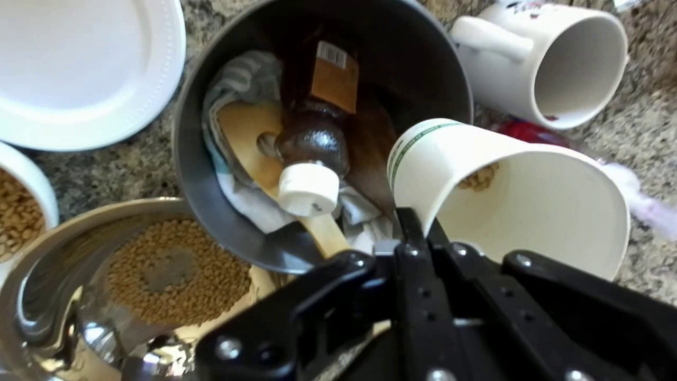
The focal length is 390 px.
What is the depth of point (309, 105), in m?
0.268
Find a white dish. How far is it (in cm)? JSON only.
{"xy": [92, 52], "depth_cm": 29.1}
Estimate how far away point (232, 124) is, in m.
0.283
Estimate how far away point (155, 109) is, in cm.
31.4
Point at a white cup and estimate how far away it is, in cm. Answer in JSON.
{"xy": [543, 51], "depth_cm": 28.4}
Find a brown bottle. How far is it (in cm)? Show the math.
Location: (320, 74)
Edges: (305, 215), (326, 25)
Apparent span = sqrt((326 - 305)^2 + (215 - 25)^2) = 191 px
True span: about 14.0 cm
Depth = focal length * true span / apparent span = 390 * 14.0 / 191 = 28.6 cm
